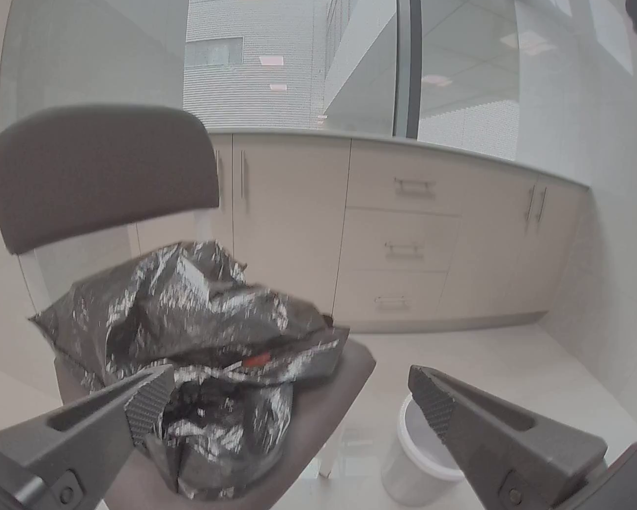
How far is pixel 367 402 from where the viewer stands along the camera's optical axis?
0.77 meters

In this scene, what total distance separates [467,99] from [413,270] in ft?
3.65

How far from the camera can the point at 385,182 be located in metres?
0.82

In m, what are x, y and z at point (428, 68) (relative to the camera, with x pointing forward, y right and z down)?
(1.134, 0.620, -0.990)

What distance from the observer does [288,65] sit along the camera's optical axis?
112.5 cm

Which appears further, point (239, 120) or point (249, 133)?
point (239, 120)

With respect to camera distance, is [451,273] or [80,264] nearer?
[80,264]

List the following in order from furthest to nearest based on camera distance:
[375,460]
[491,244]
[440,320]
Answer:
[440,320] > [491,244] > [375,460]

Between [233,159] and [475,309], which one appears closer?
[233,159]

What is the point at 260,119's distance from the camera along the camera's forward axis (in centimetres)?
122.1

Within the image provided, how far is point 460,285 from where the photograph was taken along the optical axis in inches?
39.48

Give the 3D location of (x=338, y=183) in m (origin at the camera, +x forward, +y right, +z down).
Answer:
(0.806, 0.068, -0.230)

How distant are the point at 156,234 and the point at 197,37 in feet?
3.77

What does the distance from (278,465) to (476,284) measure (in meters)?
1.08

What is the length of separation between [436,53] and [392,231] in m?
1.11

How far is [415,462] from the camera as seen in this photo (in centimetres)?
38.0

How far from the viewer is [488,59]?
1130 millimetres

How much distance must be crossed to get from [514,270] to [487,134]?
2.799 feet

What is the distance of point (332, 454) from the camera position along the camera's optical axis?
0.50 m

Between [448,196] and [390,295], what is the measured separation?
42.5cm

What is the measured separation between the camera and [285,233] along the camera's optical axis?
2.800ft

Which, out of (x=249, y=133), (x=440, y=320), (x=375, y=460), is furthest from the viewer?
(x=440, y=320)

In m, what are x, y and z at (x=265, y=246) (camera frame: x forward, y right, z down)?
(0.864, -0.183, -0.029)
